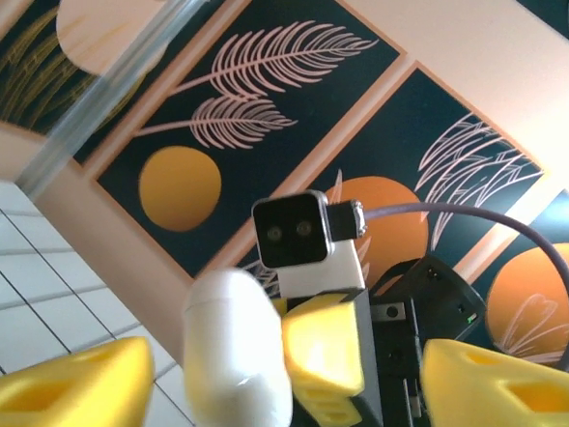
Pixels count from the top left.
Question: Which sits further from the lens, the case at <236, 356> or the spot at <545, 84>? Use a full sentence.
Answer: Between the case at <236, 356> and the spot at <545, 84>, the one that lies farther from the camera is the spot at <545, 84>.

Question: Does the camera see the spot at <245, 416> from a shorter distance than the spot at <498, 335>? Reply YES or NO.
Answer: YES

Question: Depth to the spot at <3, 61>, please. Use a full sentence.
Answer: The range from the camera to the spot at <3, 61> is 60.5 cm.

